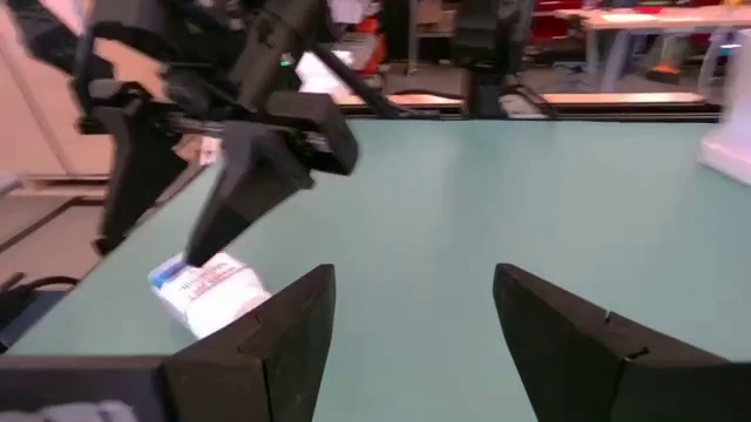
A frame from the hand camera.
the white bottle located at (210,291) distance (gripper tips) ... 0.166 m
